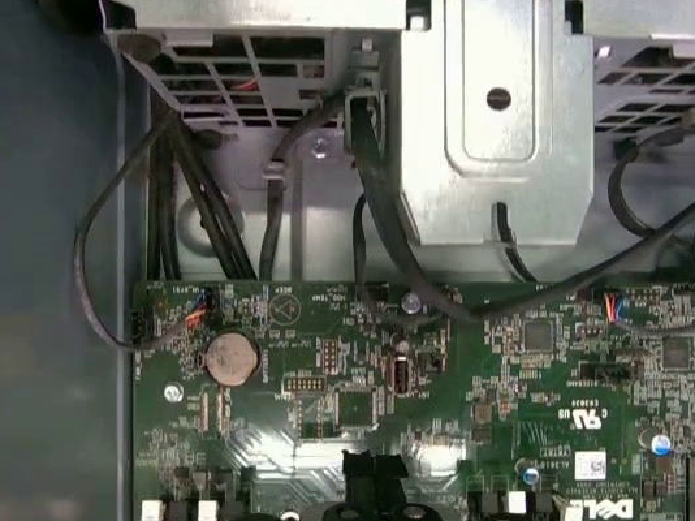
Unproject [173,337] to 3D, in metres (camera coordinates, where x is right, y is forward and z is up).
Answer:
(-0.070, 0.206, -0.031)

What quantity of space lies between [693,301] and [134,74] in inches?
9.79

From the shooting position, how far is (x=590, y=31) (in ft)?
0.437

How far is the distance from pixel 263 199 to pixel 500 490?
0.515 ft

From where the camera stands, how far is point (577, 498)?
209 mm

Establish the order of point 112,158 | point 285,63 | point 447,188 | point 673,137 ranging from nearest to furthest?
point 447,188
point 285,63
point 112,158
point 673,137

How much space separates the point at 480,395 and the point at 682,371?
8.6 cm

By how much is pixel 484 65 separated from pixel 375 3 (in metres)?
0.031

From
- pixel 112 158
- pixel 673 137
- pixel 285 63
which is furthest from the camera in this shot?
pixel 673 137

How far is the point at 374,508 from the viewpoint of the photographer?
0.381ft

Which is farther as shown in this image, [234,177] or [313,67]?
[234,177]

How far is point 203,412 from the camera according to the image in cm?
20.5

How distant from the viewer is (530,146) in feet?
0.422

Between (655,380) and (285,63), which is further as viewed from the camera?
(655,380)

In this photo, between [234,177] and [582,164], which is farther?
[234,177]

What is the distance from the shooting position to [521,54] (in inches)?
5.10

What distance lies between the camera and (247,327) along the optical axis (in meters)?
0.207

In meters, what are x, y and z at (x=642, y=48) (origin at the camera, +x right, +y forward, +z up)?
(0.080, 0.140, 0.057)

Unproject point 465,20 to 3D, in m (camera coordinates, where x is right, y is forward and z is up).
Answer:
(0.029, 0.129, 0.060)

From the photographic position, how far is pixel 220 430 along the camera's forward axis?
0.673ft

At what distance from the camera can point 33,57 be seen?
0.466ft

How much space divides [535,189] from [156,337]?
6.01 inches

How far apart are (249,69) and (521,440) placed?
17.5 cm
